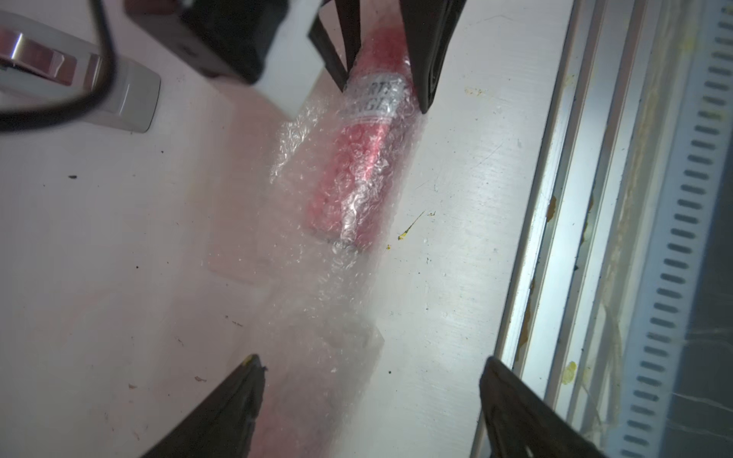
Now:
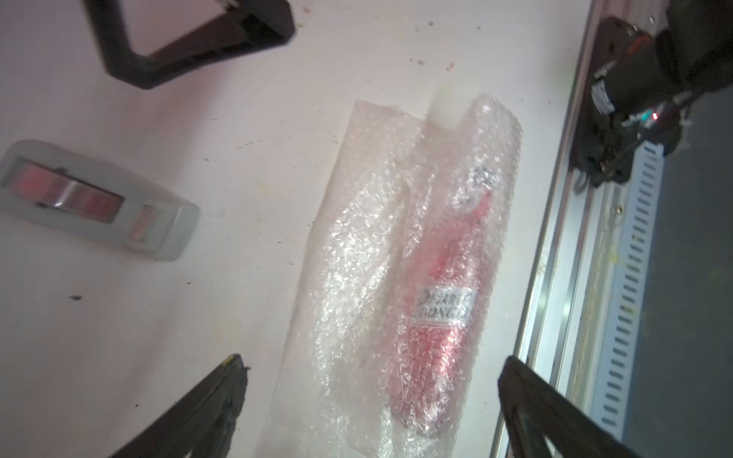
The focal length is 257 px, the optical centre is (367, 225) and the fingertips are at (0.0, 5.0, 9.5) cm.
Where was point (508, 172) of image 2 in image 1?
out of view
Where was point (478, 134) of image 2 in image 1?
out of view
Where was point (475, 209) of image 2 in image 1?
out of view
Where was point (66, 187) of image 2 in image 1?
[16, 39]
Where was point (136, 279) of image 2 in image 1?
[120, 153]
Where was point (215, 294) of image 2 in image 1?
[188, 159]
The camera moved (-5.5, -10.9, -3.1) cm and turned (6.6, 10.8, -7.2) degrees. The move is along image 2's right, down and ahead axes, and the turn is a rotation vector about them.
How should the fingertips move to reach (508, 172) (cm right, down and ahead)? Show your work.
Same point in image 1: out of view, so can't triangulate
Depth ≈ 22.2 cm
Right of the camera ≈ 12.3 cm
Down from the camera ≈ -4.3 cm
From the fingertips = (right, down, depth) − fingertips = (12.3, -4.3, 22.2) − (0.0, 5.0, 9.5) = (12.3, -9.3, 12.7) cm
Would the fingertips close on that exact spot? no
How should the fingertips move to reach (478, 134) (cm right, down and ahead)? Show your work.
Same point in image 1: out of view, so can't triangulate
Depth ≈ 22.1 cm
Right of the camera ≈ 9.6 cm
Down from the camera ≈ -7.3 cm
From the fingertips = (right, down, depth) − fingertips = (9.6, -7.3, 22.1) − (0.0, 5.0, 9.5) = (9.6, -12.3, 12.6) cm
Would the fingertips close on that exact spot? no
